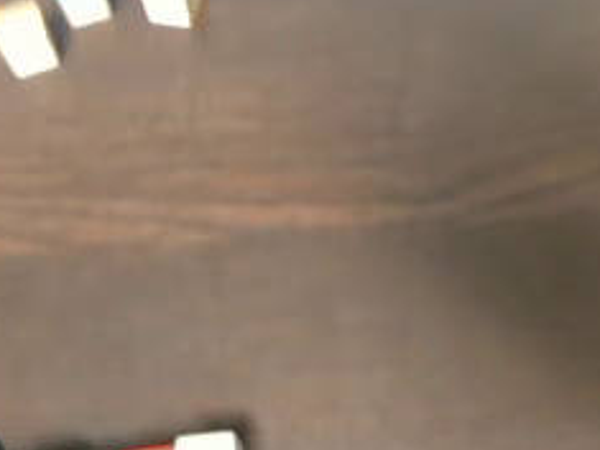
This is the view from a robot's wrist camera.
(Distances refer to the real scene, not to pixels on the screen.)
Measured point to point, point 397,131 and point 136,19 are 21 centimeters apart.
From the viewpoint of this photo, point 593,305 is 47 centimeters away.
The range from the camera to point 271,203 is 52 centimeters.
The z-distance from the camera to point 397,131 is 54 centimeters.
